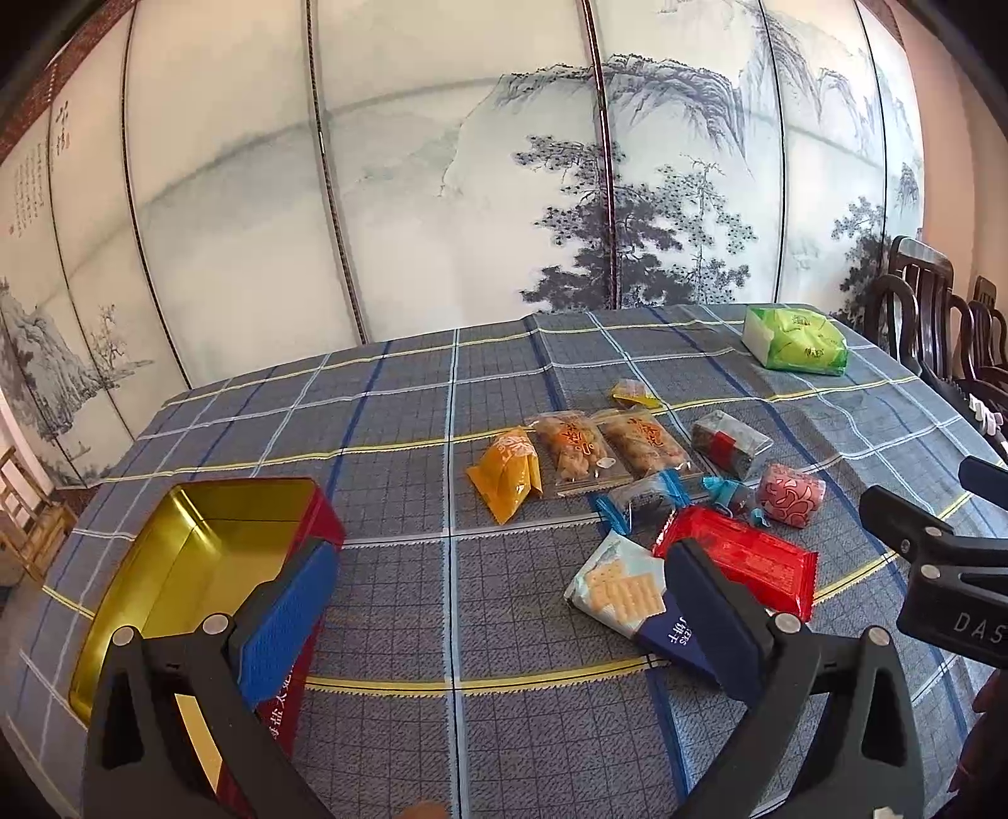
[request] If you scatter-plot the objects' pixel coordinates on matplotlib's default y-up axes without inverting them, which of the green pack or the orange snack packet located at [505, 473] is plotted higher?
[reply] the orange snack packet
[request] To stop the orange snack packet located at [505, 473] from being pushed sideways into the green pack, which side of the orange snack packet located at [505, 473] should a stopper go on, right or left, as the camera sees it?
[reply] right
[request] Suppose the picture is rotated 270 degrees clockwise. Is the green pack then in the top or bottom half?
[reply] top
